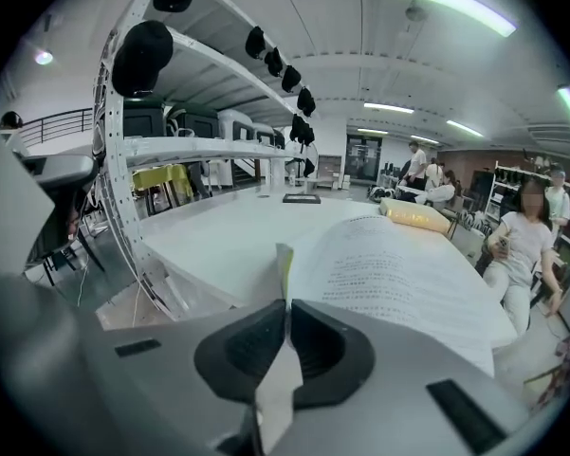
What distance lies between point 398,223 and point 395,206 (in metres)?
0.078

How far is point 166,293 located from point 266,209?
0.498m

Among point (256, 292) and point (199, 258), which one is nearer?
point (256, 292)

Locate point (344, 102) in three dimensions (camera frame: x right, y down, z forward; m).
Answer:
(1.611, -3.424, 2.989)

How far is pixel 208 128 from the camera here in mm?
617

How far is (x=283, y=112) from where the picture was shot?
3.637 ft

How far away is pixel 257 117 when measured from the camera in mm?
1232

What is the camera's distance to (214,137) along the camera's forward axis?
26.54 inches

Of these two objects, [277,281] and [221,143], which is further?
[221,143]

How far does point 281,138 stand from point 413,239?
1.457 m

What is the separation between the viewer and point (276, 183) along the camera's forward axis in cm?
212.1

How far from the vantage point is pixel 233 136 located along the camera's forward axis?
787 mm

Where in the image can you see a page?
(283, 267)

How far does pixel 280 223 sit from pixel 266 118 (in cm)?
145.3

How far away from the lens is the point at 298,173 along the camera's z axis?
9.034ft

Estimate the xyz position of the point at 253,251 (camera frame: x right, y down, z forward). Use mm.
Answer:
(-57, 44, 257)

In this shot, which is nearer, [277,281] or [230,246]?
[277,281]

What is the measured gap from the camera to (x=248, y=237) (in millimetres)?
307
